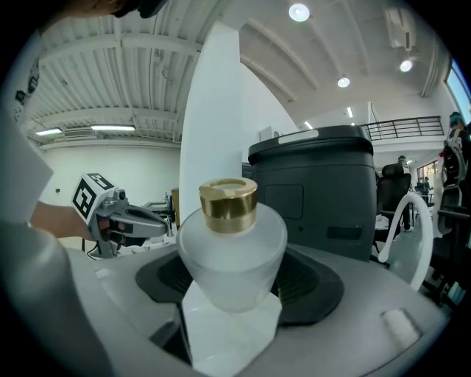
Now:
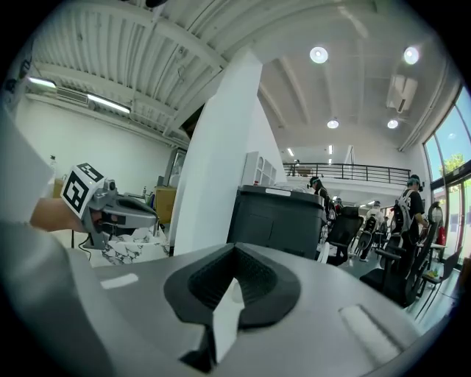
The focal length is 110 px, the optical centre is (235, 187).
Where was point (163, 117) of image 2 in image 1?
[168, 124]
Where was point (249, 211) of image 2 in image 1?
[265, 182]
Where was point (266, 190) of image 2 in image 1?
[280, 140]
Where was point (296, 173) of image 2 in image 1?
hidden
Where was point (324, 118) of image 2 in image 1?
[332, 79]
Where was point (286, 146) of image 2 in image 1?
[302, 119]
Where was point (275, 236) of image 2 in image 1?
[311, 210]
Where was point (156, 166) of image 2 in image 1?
[175, 172]
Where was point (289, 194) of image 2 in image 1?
[316, 133]
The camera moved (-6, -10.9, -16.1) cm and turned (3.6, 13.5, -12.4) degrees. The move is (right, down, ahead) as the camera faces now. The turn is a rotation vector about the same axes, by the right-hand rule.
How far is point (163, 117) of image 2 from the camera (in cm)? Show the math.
Match in image 1: (168, 124)
Lens distortion: too large to triangulate
Depth ≈ 207.0 cm
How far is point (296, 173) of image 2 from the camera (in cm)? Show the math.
Match in image 1: hidden, so can't triangulate
Depth ≈ 475.0 cm
